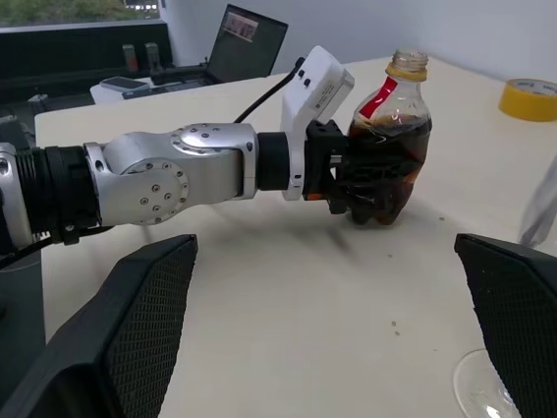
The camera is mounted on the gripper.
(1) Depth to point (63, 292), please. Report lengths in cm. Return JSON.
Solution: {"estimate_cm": 28.8}
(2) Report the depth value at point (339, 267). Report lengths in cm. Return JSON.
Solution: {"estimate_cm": 31.5}
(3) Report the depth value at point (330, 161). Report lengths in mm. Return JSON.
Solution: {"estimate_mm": 310}
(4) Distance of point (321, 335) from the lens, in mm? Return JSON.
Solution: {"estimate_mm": 263}
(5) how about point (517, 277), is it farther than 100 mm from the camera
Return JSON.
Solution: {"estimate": false}
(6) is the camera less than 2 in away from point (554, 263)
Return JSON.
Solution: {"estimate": false}
